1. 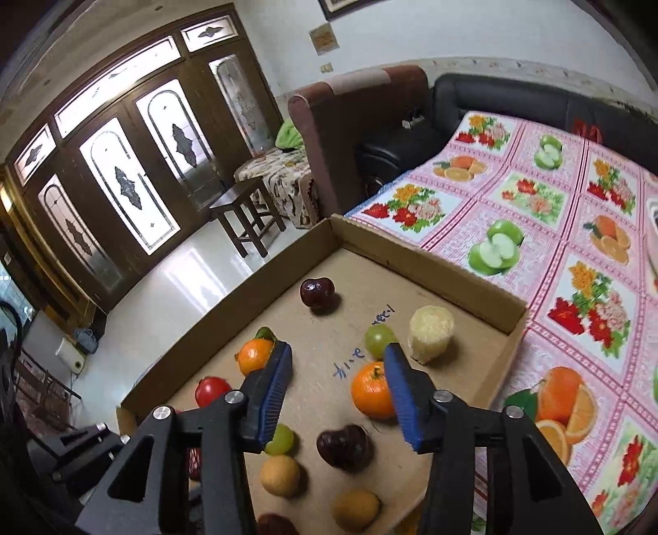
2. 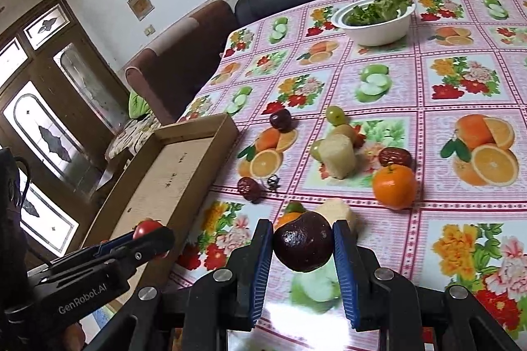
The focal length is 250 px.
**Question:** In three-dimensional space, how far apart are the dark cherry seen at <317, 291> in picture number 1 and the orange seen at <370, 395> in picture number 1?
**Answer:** 101 mm

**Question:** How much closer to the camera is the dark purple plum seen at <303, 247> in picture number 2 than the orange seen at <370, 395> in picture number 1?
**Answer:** 24 mm

